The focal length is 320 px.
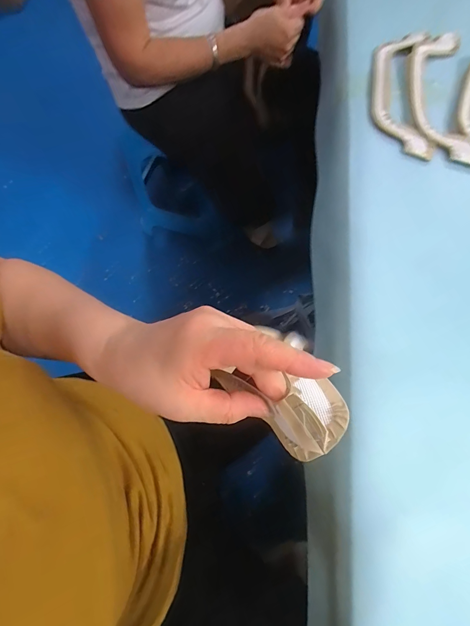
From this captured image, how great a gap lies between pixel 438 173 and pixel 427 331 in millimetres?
213

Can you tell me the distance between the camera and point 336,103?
1.656ft

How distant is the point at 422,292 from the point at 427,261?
4.0cm

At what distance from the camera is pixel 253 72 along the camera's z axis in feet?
2.307

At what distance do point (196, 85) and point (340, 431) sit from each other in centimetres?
76.7

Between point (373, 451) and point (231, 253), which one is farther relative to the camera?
point (231, 253)

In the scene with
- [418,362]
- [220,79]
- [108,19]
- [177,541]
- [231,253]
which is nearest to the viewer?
[177,541]

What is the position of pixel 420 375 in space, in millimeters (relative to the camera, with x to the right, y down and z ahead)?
(235, 80, 396)

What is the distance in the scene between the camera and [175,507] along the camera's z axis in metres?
0.365

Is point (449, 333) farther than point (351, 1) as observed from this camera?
No

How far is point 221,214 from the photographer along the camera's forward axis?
1.099 m

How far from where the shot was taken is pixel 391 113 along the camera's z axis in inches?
17.73

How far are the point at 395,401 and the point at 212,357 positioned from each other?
328 millimetres

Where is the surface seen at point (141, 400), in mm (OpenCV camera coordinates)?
(-55, 52, 190)

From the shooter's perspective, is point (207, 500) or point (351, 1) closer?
point (351, 1)

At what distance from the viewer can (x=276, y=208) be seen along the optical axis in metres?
1.076

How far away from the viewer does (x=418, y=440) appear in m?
0.391

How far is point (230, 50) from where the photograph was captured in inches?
24.08

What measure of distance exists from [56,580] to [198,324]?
0.193 meters

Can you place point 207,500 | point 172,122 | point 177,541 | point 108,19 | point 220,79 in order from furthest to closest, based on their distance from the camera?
point 207,500, point 172,122, point 220,79, point 108,19, point 177,541

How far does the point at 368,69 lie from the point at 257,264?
2.460 ft

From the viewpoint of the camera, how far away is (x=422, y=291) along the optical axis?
1.308ft

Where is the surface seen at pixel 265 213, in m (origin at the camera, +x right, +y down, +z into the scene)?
(0.103, -0.333, 1.091)
